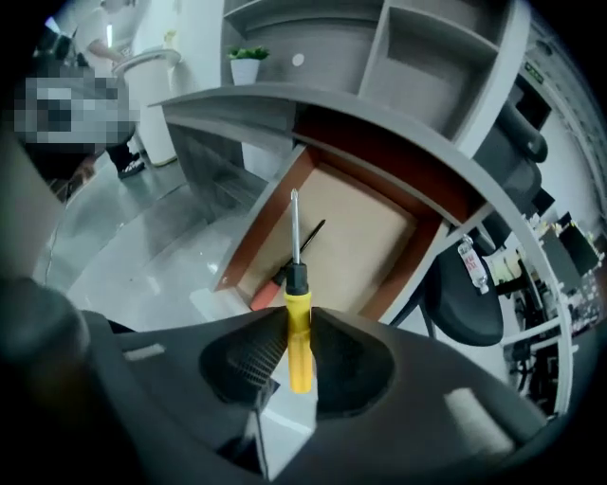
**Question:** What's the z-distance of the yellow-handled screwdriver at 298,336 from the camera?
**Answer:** Approx. 10.1cm

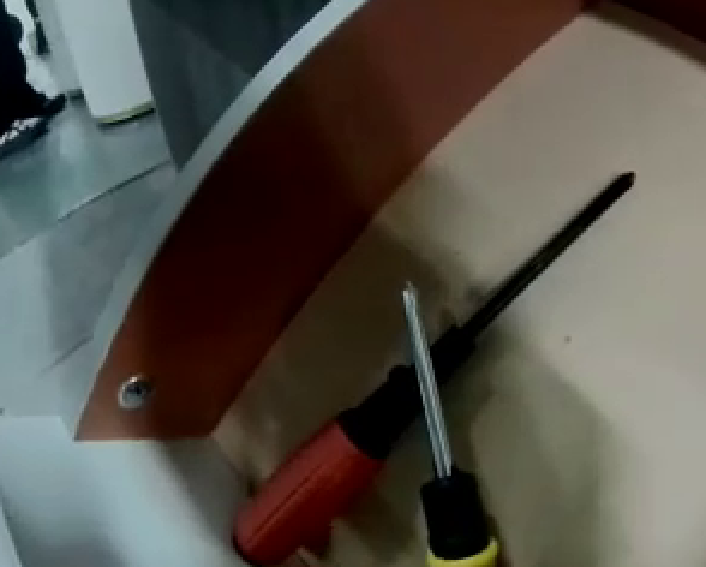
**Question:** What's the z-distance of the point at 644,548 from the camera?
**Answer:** Approx. 6.2cm

